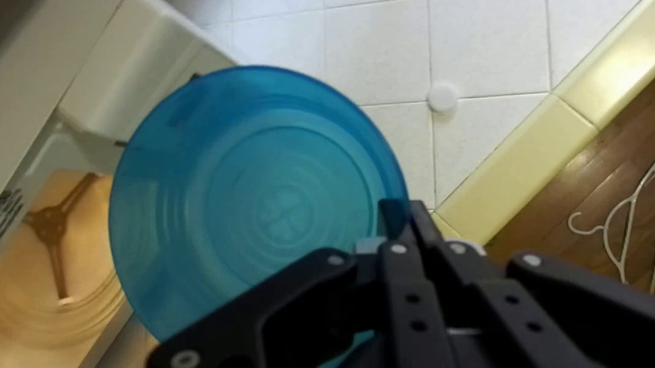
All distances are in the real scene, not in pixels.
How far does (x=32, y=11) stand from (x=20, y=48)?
0.84 inches

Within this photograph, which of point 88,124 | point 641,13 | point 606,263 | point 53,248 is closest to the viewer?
point 88,124

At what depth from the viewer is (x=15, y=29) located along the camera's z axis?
0.814ft

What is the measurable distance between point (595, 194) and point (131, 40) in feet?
4.213

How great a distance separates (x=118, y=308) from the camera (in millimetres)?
474

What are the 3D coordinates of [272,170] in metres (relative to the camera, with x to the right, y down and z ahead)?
(-0.022, -0.005, 0.179)

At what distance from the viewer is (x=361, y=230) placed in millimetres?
178

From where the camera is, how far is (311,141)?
174mm

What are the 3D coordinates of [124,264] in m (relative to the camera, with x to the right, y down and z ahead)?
(-0.078, 0.031, 0.171)

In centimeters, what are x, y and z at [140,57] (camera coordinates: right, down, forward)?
(-9.9, -6.7, 23.6)

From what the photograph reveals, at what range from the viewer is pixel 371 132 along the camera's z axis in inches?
6.28

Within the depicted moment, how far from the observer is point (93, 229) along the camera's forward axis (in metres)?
0.487

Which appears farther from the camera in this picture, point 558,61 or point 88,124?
point 558,61

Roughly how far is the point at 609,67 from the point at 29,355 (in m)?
0.664

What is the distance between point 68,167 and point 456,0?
38.2 centimetres

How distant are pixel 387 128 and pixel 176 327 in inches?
13.14

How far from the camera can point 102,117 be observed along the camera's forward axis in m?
0.237

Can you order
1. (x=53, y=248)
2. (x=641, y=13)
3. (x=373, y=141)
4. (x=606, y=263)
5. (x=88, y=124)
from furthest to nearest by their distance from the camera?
(x=606, y=263) > (x=53, y=248) > (x=641, y=13) > (x=88, y=124) > (x=373, y=141)

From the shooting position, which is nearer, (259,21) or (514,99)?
(514,99)

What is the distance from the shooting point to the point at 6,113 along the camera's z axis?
0.805ft

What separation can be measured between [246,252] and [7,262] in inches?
18.67

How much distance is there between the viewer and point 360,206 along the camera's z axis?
0.177 metres

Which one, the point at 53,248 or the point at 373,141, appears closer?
the point at 373,141
